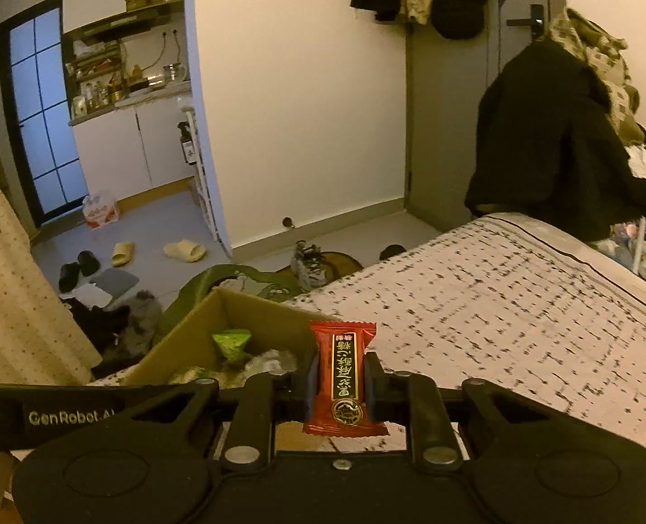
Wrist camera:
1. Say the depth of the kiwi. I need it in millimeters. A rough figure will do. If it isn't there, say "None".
None
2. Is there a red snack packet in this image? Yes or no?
Yes.
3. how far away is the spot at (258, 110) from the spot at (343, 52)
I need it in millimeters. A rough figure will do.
432
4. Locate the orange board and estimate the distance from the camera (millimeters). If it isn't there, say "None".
None
